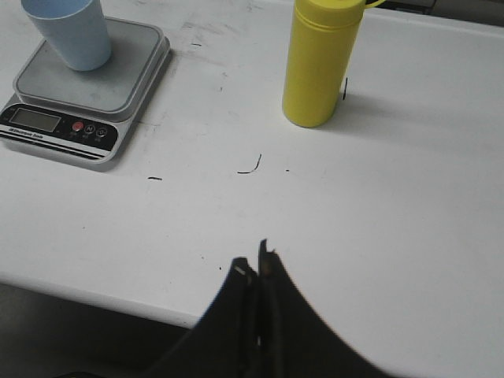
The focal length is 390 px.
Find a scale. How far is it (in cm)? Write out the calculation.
Location: (65, 114)
Edge pixels: (29, 58), (138, 115)
Size in pixels = √((138 − 29)² + (115 − 58)²) = 123 px
Real size ≈ 15.0 cm
Depth = focal length × real size / size in pixels = 390 × 15.0 / 123 = 47.6 cm
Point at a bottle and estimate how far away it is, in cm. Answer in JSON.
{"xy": [324, 24], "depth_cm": 33.6}
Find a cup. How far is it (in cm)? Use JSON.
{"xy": [72, 25], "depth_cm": 38.6}
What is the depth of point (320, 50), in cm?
36.2
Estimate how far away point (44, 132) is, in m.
0.432
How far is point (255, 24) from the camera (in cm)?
55.4
